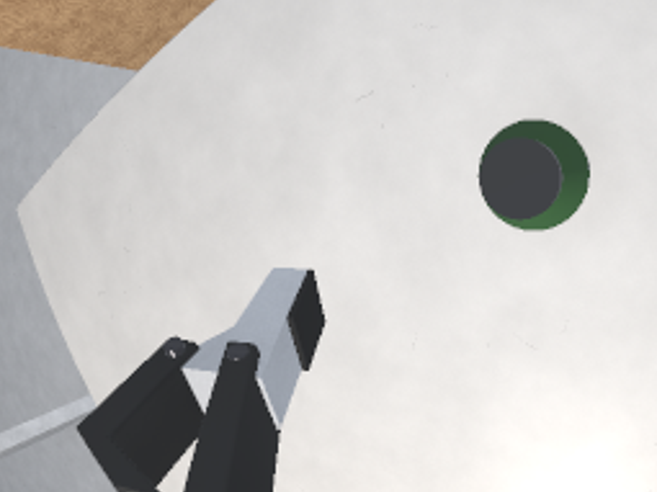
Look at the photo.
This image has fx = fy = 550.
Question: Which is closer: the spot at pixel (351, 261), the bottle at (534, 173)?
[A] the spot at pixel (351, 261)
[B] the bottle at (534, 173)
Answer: [B] the bottle at (534, 173)

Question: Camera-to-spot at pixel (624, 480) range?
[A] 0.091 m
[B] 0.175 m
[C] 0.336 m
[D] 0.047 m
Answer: [C] 0.336 m

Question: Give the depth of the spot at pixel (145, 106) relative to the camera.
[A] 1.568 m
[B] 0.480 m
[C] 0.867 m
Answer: [B] 0.480 m

